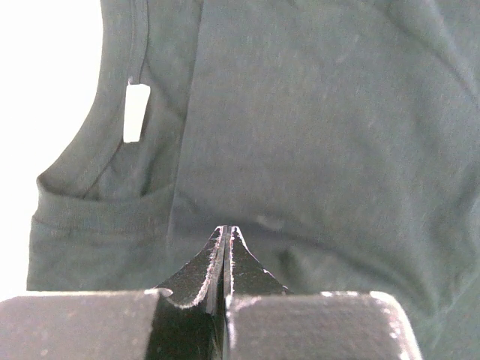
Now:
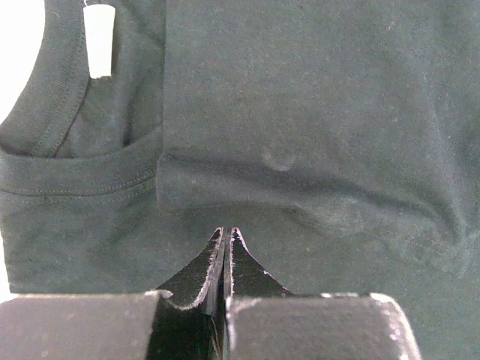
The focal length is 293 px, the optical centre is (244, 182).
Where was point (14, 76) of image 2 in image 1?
[65, 131]
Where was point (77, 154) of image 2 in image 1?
[102, 197]
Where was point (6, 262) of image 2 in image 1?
[27, 281]
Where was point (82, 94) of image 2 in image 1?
[115, 149]
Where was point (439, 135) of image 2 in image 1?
[412, 215]
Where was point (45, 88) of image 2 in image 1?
[86, 143]
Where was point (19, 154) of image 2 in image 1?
[56, 192]
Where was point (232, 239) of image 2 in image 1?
on the gripper
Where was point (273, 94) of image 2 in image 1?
[270, 166]
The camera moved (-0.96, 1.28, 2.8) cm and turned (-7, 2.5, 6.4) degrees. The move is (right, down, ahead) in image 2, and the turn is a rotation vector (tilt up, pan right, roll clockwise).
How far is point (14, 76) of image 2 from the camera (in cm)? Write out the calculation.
In image 1: (65, 131)
Lens distortion: small
With the camera's turn undone = (65, 131) rotated by (7, -2.5, -6.4) degrees = (35, 114)
Shift in y = 114 - 76 = 38 px
Pixels from centre = 114 - 182 = -68 px
Depth = (focal length · move down - pixels from centre · move ahead) / shift = (293 · 1.28 - (-68) · 2.8) / 38 = (375.04 - (-190.4)) / 38 = 565.44 / 38 = 14.9 cm
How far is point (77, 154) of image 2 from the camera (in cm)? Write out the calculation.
In image 1: (102, 197)
Lens distortion: small
With the camera's turn undone = (102, 197) rotated by (7, -2.5, -6.4) degrees = (87, 178)
Shift in y = 178 - 154 = 24 px
Pixels from centre = 178 - 182 = -4 px
Depth = (focal length · move down - pixels from centre · move ahead) / shift = (293 · 1.28 - (-4) · 2.8) / 24 = (375.04 - (-11.2)) / 24 = 386.24 / 24 = 16.1 cm
